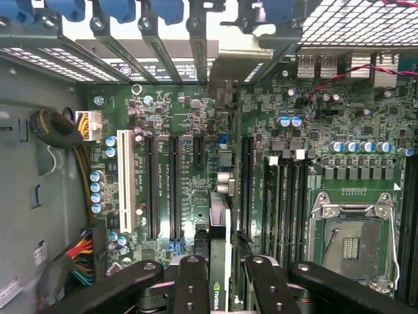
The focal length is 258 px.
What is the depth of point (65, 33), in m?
0.112
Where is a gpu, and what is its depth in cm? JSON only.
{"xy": [219, 229], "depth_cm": 12.9}
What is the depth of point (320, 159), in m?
0.221
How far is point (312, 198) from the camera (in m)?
0.225
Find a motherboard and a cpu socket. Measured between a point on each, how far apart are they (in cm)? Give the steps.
Motherboard: at (197, 190), depth ≈ 22.4 cm
Cpu socket: at (352, 242), depth ≈ 22.8 cm
Offset across the image ≈ 14.7 cm
Depth offset = 22.8 - 22.4 = 0.4 cm
Total distance = sqrt(offset across the image^2 + depth offset^2) = sqrt(14.7^2 + 0.4^2) = 14.7 cm
